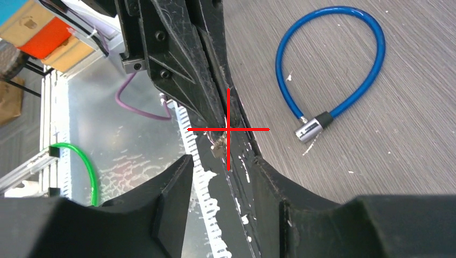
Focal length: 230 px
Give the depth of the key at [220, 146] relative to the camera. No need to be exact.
16 centimeters
